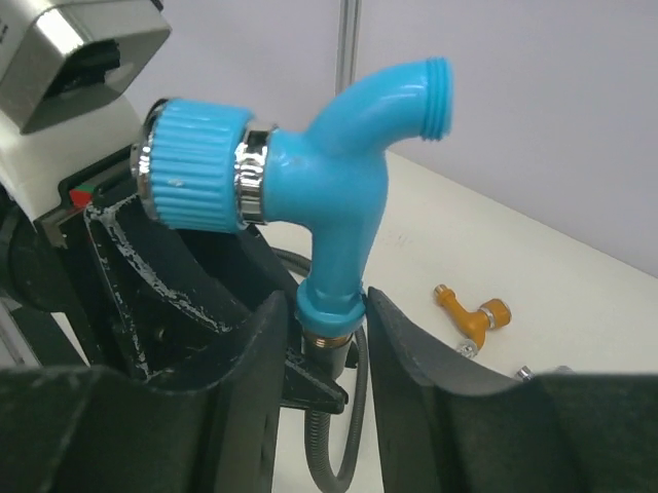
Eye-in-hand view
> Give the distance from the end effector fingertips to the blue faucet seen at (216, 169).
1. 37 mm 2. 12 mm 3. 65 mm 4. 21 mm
3. 65 mm
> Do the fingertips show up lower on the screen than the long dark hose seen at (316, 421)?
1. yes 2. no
2. no
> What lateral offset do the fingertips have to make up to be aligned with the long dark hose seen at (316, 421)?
Left 5 mm.
